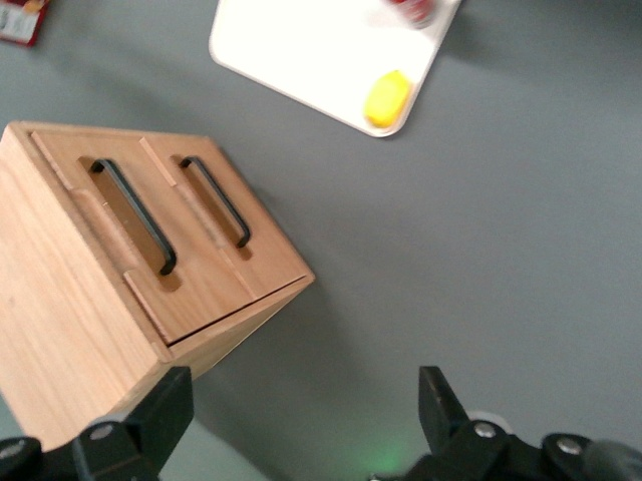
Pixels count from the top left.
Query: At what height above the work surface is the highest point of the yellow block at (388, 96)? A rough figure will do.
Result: It reaches 4 centimetres.
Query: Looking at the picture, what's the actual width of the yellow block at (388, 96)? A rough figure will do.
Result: I'd put it at 5 centimetres.
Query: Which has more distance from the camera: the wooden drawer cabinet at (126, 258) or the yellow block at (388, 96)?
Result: The yellow block is further away.
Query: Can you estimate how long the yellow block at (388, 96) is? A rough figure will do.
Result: It's 8 centimetres long.
